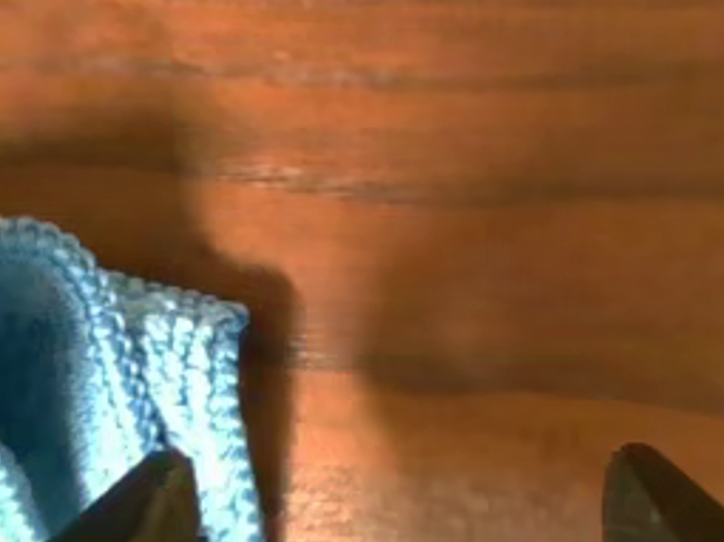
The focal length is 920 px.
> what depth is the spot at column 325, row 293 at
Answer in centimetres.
around 13.2 cm
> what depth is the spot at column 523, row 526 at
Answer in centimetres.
around 12.7 cm
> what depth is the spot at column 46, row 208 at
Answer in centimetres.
around 13.9 cm
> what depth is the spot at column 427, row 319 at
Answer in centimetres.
around 13.0 cm
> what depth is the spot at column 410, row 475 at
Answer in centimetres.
around 13.0 cm
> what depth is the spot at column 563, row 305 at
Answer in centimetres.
around 12.7 cm
